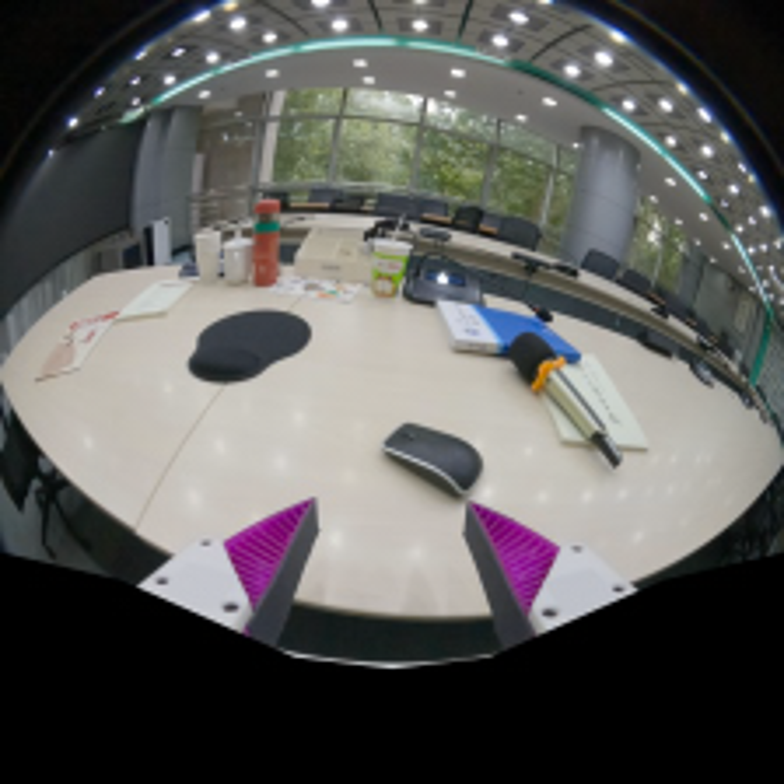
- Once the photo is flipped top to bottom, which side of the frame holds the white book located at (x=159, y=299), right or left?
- left
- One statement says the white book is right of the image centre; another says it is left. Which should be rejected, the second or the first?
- the first
